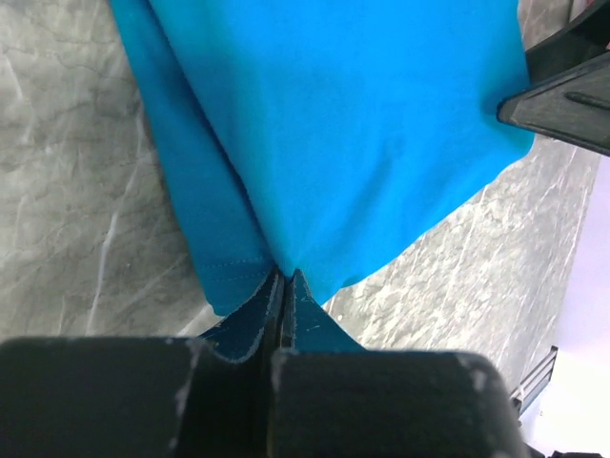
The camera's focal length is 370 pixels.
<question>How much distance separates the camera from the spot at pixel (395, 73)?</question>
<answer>about 189 mm</answer>
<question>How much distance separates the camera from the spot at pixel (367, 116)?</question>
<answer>about 178 mm</answer>
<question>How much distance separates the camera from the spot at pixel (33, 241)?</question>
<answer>about 124 mm</answer>
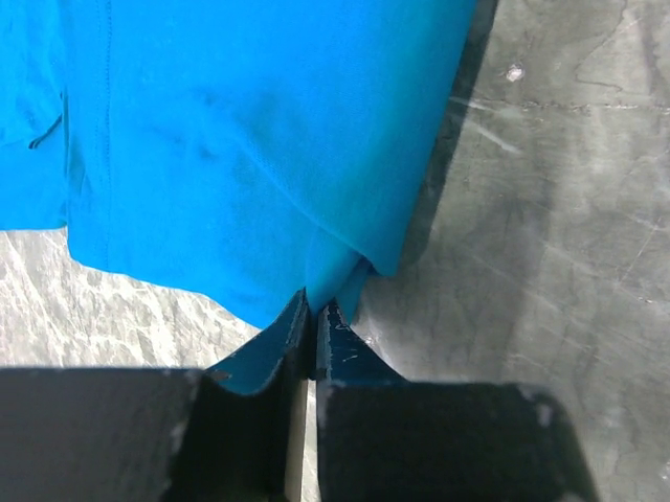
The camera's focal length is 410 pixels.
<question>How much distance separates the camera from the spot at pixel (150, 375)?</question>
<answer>about 34 mm</answer>
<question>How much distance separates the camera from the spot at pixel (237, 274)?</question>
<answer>about 185 mm</answer>
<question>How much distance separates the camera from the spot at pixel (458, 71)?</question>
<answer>about 129 mm</answer>
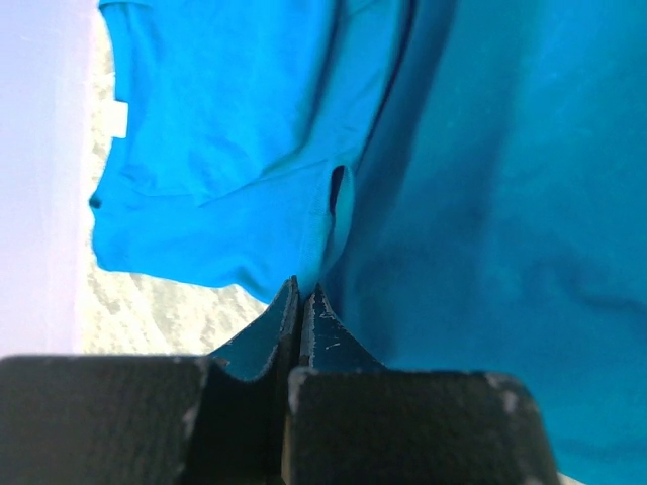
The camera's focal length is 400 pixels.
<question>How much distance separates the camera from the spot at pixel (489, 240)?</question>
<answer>about 169 mm</answer>
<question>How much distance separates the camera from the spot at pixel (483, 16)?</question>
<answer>about 155 mm</answer>
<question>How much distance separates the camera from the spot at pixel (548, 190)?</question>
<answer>about 157 mm</answer>
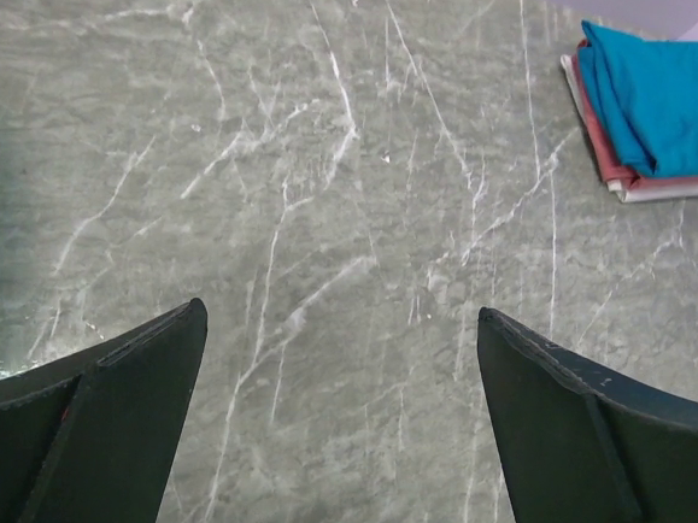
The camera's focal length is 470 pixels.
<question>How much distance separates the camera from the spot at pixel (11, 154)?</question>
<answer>about 334 mm</answer>
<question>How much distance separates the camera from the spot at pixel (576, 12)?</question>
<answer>about 698 mm</answer>
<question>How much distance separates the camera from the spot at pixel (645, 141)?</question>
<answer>about 527 mm</answer>
